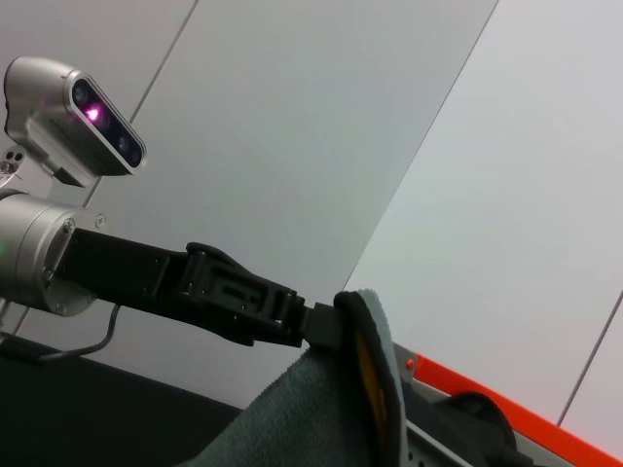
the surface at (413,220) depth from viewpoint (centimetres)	79.5
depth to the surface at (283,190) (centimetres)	76.0
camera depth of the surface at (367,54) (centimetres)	78.0
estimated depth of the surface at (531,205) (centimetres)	67.8
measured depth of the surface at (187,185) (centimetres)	69.8
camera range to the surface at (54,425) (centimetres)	61.5
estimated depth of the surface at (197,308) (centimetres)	25.9
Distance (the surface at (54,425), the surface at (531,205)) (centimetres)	56.9
